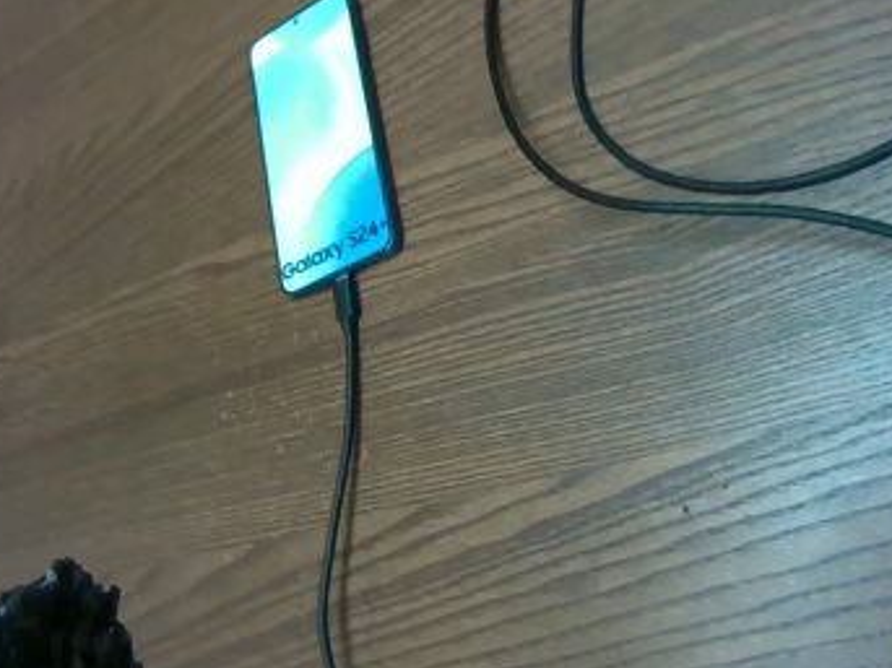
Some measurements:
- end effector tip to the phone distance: 14.2 inches
